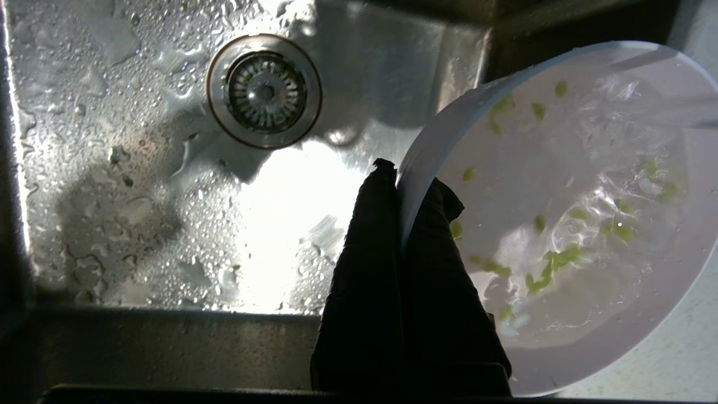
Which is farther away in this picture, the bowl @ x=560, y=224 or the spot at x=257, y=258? the spot at x=257, y=258
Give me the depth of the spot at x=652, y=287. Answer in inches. 6.7 in
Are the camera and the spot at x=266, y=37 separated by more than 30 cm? yep
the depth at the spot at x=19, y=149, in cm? 36.5 cm
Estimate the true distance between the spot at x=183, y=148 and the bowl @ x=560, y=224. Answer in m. 0.369 m
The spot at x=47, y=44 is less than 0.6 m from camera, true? yep
